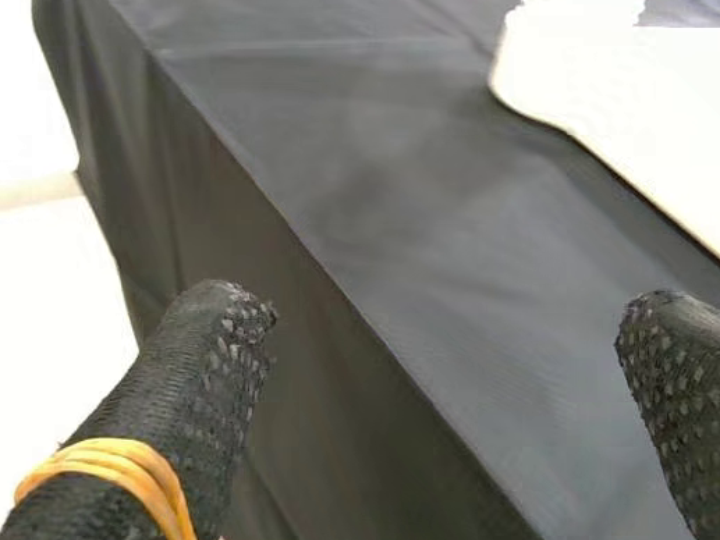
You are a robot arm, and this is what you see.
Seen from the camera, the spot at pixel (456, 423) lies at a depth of 15.9 cm.
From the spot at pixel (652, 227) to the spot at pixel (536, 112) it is 8.2 cm.
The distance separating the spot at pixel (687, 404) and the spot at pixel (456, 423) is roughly 8.9 cm.
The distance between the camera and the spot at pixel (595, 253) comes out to 22.1 cm.
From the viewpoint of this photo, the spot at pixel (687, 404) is 7.5 cm away.
